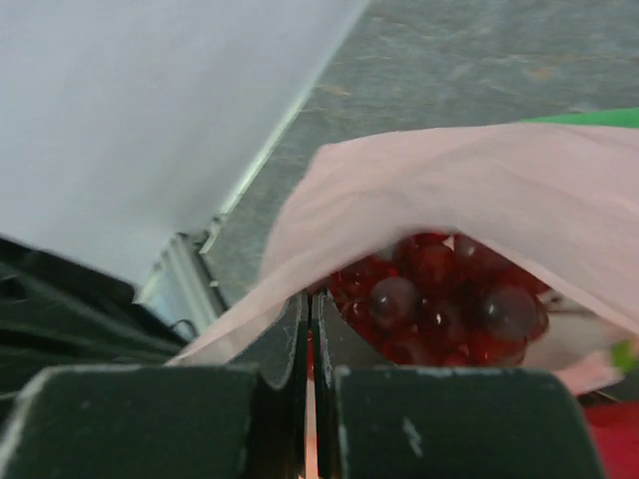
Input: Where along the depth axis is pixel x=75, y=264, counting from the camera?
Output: 17.0 cm
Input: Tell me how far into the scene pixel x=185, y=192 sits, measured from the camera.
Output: 64.1 cm
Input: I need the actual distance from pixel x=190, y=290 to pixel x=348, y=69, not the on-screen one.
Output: 40.5 cm
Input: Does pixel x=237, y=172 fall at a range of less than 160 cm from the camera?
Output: yes
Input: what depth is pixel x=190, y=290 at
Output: 62.0 cm
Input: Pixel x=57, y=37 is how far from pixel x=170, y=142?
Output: 18.0 cm
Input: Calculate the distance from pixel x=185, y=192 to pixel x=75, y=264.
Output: 49.2 cm
